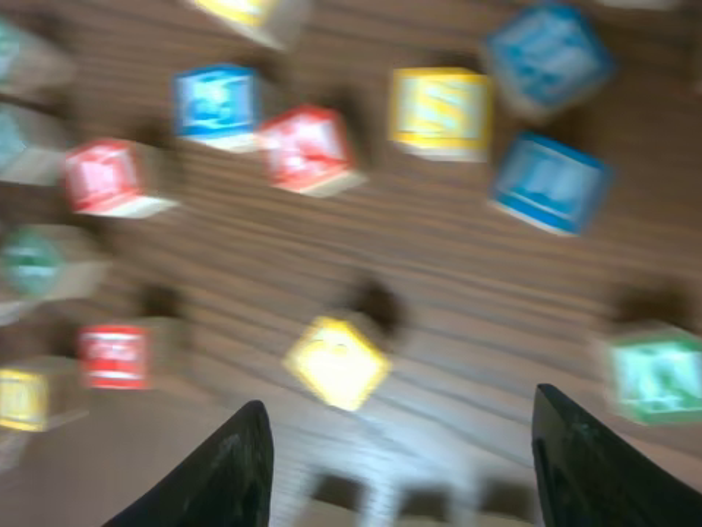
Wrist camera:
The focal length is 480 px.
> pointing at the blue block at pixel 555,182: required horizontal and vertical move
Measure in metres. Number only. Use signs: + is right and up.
+0.063, +0.023
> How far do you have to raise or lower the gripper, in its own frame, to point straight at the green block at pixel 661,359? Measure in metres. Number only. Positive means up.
-0.035
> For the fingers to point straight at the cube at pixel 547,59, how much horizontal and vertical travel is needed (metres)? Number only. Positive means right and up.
+0.060, +0.066
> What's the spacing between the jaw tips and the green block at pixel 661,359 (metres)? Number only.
0.130
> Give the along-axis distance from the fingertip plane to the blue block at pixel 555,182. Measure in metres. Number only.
0.107
